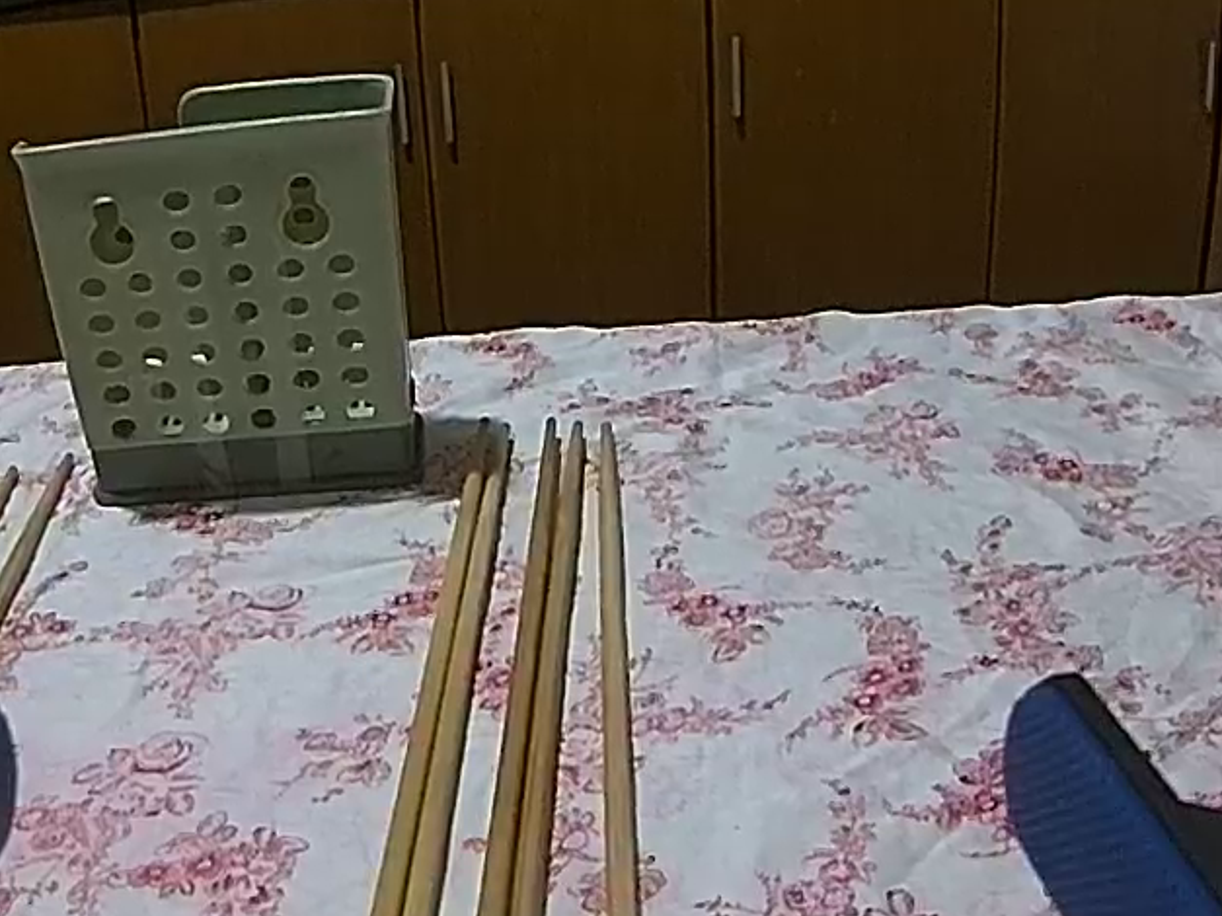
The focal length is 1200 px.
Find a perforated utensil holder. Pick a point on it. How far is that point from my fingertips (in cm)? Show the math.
Where the fingertips would meet: at (524, 693), depth ≈ 12.9 cm
Perforated utensil holder: at (225, 258), depth ≈ 40.2 cm
Forward = object depth − fingertip depth = 40.2 − 12.9 = 27.3 cm
Right of the fingertips ≈ -10.0 cm
Down from the fingertips ≈ -7.2 cm
Total distance = √(forward² + right² + down²) = √(27.3² + (-10.0)² + (-7.2)²) = 30.0 cm
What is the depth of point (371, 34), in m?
1.49
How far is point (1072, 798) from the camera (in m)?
0.10
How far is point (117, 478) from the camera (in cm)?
43.9
